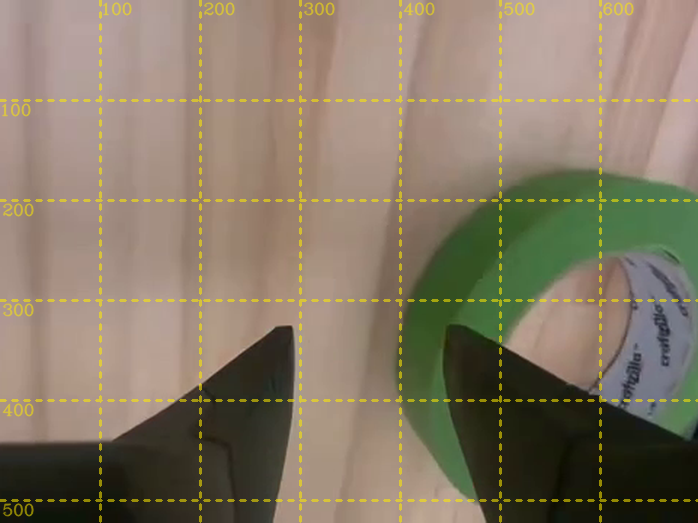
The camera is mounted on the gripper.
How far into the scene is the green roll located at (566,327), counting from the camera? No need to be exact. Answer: 18 cm
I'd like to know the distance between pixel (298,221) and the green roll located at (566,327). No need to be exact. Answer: 11 cm
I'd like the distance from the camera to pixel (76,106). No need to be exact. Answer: 10 cm
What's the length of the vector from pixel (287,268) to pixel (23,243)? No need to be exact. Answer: 7 cm
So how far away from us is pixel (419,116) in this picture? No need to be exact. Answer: 13 cm
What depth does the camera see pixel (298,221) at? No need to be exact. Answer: 13 cm
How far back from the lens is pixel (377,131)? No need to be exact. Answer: 13 cm
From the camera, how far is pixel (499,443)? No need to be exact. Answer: 8 cm
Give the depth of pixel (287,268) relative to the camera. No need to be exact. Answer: 13 cm
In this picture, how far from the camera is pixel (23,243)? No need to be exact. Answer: 11 cm
